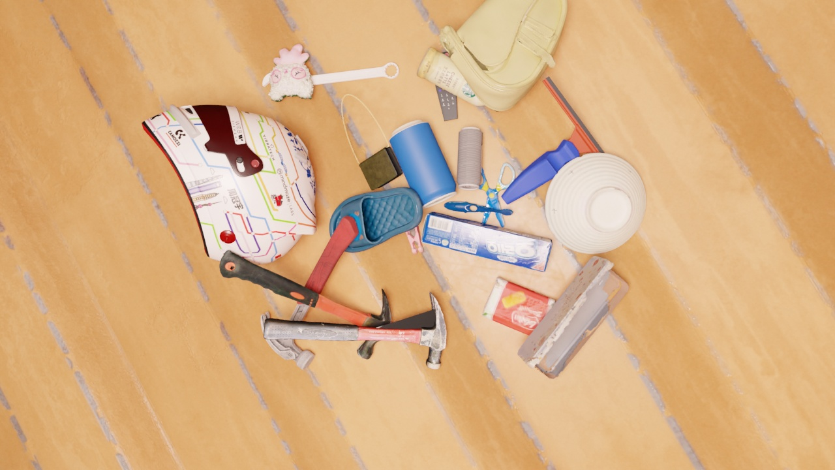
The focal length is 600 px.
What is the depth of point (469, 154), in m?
1.05
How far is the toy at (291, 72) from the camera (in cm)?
113.6
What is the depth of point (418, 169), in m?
1.04
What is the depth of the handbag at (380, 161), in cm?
111.0
